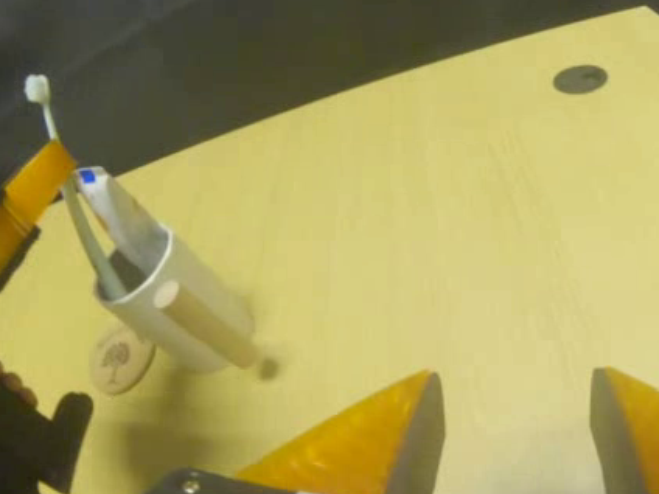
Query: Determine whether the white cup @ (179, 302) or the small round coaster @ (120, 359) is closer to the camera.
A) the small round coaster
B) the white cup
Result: B)
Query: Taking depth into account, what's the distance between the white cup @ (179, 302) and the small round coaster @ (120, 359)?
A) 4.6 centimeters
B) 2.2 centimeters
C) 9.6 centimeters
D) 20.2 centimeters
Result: D)
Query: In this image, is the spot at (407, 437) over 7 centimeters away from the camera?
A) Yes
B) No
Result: A)
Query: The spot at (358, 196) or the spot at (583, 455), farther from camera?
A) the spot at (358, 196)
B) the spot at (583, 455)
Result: A)
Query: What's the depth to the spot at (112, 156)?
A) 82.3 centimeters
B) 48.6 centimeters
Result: A)
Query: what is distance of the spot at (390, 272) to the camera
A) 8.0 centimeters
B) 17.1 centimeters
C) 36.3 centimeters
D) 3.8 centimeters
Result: C)
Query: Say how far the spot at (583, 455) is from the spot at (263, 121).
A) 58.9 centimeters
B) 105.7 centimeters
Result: A)
